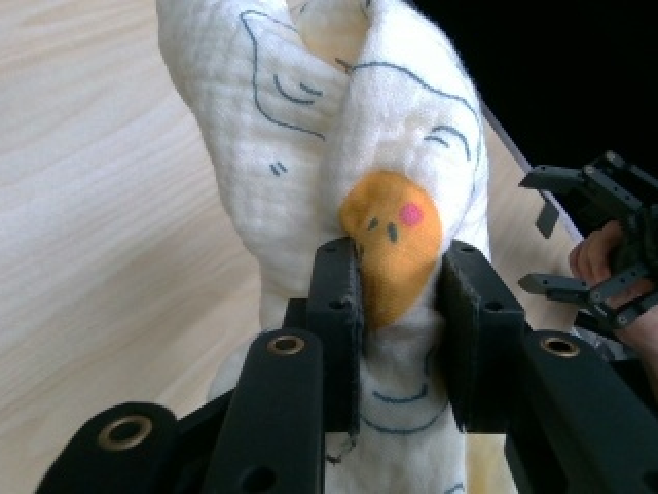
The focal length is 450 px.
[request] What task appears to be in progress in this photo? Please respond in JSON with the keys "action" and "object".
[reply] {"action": "gripping", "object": "white patterned cloth"}
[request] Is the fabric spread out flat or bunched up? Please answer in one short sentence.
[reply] The fabric is bunched up.
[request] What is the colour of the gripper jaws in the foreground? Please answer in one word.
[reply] Black
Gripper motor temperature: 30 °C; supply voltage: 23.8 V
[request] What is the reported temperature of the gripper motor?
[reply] 30 °C
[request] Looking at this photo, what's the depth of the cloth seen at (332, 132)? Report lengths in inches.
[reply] I'd estimate 4.0 inches.
